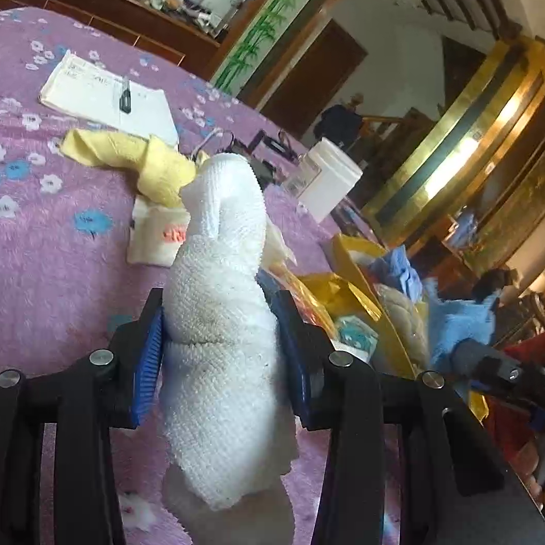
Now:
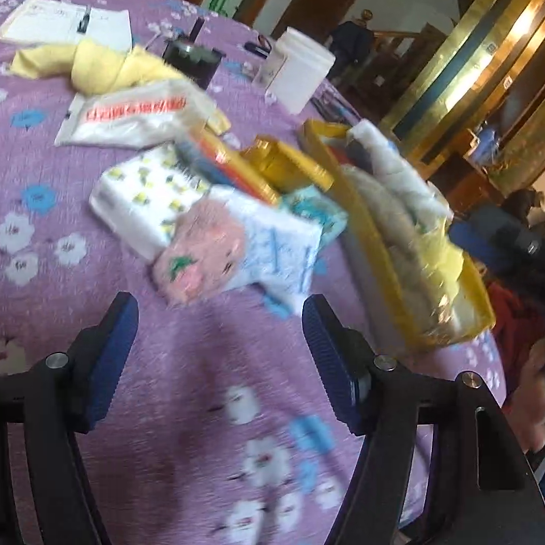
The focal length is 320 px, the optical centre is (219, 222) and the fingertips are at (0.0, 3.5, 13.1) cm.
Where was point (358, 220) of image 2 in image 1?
[390, 341]
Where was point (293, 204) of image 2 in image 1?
[340, 329]
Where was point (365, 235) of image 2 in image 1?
[396, 355]
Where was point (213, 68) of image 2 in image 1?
[266, 183]
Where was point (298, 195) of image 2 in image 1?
[343, 320]
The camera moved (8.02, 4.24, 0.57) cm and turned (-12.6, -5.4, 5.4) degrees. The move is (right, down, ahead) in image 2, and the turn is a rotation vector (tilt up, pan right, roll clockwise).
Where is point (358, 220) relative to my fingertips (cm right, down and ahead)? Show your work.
Same point in image 1: (390, 341)
Lens distortion: too large to triangulate
Depth by eye ≈ 26.7 cm
Right of the camera ≈ 12.5 cm
Down from the camera ≈ -0.2 cm
Offset = (right, down, depth) - fingertips = (12.5, -0.2, 26.7) - (0.0, 3.5, 13.1) = (12.5, -3.7, 13.6) cm
Between the fingers? no
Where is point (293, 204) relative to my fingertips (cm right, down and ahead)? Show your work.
Same point in image 1: (340, 329)
Lens distortion: too large to triangulate
Depth by eye ≈ 26.1 cm
Right of the camera ≈ 6.2 cm
Down from the camera ≈ -1.5 cm
Offset = (right, down, depth) - fingertips = (6.2, -1.5, 26.1) - (0.0, 3.5, 13.1) = (6.2, -5.0, 13.0) cm
Between the fingers? no
